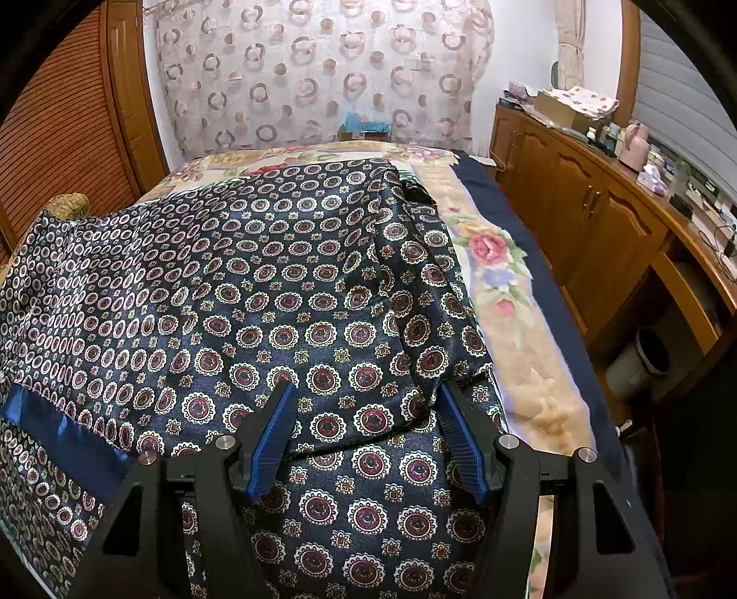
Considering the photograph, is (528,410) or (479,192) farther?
(479,192)

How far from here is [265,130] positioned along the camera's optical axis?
1.59m

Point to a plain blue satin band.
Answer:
[60,437]

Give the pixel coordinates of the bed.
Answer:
[520,368]

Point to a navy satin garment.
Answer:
(295, 295)

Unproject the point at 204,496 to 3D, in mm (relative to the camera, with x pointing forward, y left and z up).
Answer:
(54, 40, -45)

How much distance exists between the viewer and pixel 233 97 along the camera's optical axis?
136.8 cm

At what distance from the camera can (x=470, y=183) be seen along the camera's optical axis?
36.54 inches

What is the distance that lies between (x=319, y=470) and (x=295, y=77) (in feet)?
6.68

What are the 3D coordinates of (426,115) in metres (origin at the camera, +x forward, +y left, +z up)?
(1.501, -0.394, 1.291)

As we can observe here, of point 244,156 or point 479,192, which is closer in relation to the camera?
point 479,192

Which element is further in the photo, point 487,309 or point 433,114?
point 433,114

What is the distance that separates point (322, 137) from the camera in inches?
65.25

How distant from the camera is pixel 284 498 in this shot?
105 mm

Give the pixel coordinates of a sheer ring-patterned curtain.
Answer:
[318, 78]

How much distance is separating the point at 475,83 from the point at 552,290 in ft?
5.38

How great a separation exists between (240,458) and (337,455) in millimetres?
59

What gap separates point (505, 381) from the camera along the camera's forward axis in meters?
0.42

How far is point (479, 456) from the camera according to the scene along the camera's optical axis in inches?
2.83

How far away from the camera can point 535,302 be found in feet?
1.78

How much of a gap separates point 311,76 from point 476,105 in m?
1.09
